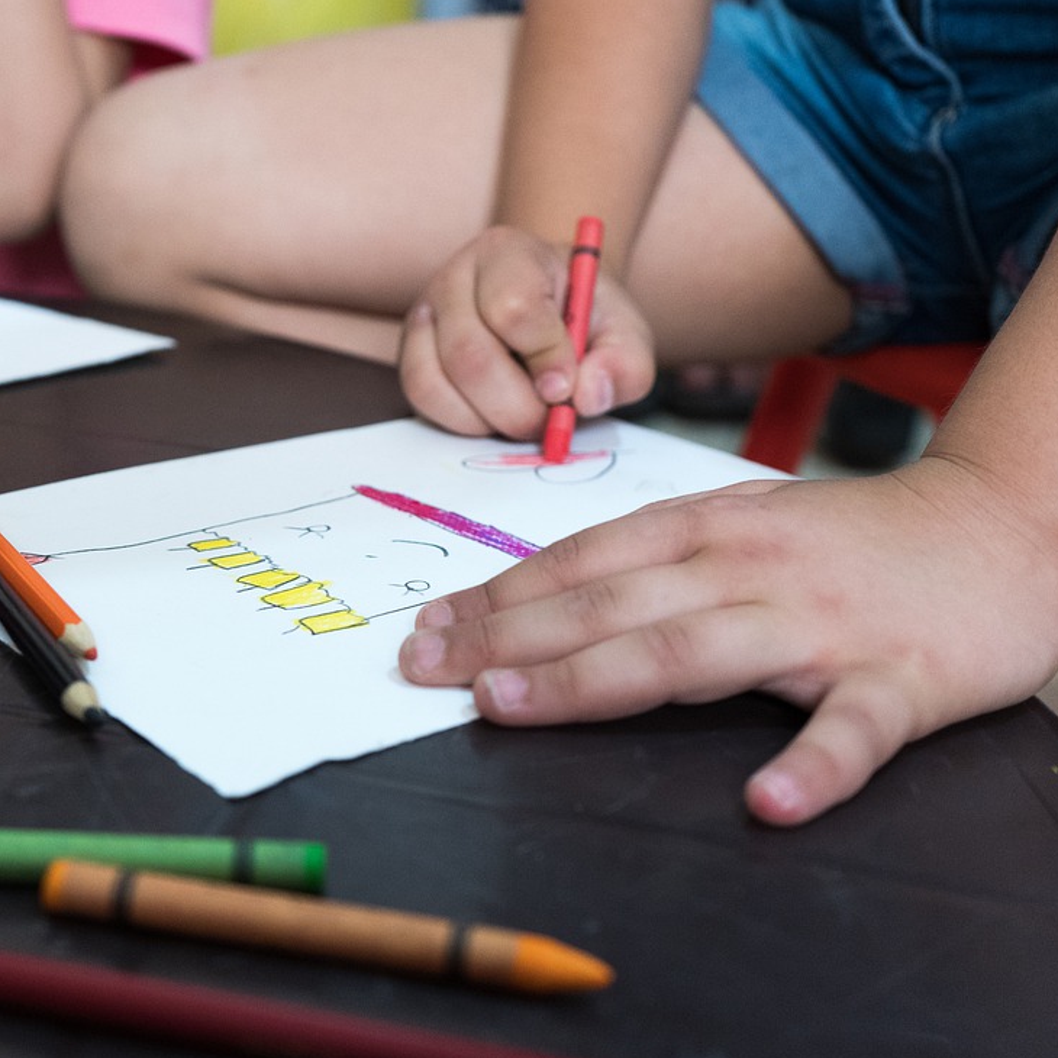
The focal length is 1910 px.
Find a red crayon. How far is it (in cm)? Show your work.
Location: (576, 329)
Endpoints: (554, 463), (590, 219)
Apparent size = √((590 − 554)² + (463 − 219)²) = 247 px
Actual size ≈ 7.2 cm
Distance from the camera = focal length × actual size ÷ apparent size = 1910 × 7.2 ÷ 247 = 55.7 cm
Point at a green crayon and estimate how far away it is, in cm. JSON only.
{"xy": [51, 847], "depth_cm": 31.8}
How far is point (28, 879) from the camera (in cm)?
31.9
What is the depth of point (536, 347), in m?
0.539
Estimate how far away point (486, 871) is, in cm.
33.7
